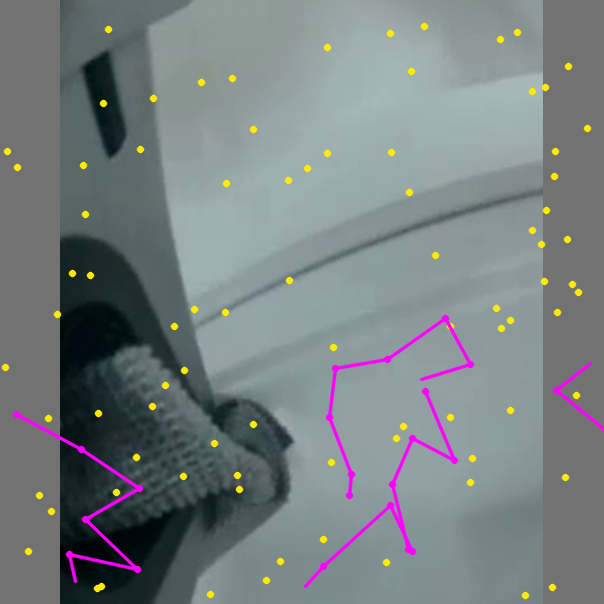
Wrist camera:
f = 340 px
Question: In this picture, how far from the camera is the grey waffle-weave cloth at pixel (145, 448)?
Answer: 7.3 cm.

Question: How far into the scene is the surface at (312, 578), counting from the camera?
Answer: The surface at (312, 578) sits about 16.7 cm away.

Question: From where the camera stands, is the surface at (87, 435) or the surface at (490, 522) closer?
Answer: The surface at (87, 435) is closer to the camera.

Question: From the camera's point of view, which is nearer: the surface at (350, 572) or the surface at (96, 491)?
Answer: Pretty sure it's the surface at (96, 491).

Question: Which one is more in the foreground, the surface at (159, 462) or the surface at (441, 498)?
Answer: Pretty sure it's the surface at (159, 462).

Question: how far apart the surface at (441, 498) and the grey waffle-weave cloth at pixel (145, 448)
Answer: About 17.3 cm apart.

